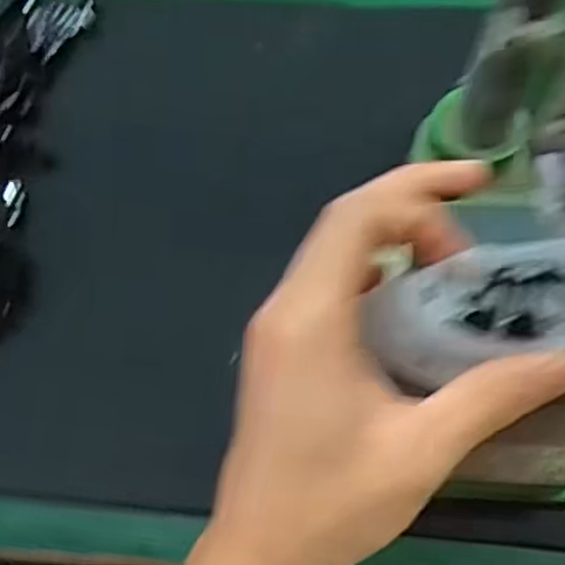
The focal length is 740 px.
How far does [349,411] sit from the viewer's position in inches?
8.69

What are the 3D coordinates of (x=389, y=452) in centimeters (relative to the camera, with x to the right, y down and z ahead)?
(3.2, 5.1, 22.2)

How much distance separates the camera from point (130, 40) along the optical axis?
1.528ft

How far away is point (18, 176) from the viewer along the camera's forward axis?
40.5 cm

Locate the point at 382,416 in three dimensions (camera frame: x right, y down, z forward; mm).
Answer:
(29, 40, 223)

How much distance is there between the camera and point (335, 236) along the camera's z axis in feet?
0.739

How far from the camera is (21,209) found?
403mm

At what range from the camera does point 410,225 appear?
0.231 meters

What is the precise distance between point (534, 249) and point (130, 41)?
315 millimetres

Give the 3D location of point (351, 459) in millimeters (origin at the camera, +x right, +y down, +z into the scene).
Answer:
(20, 53, 219)

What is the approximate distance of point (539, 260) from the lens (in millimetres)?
241

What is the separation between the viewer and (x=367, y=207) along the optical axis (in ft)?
0.745

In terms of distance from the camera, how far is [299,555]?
21.9 centimetres
